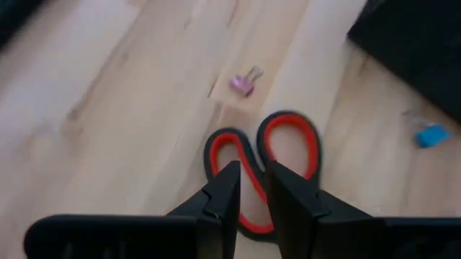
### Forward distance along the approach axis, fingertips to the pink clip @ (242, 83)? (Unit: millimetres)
73 millimetres

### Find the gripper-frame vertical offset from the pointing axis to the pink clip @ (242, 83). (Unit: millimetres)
up by 30 millimetres

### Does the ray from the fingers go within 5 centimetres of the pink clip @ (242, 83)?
yes

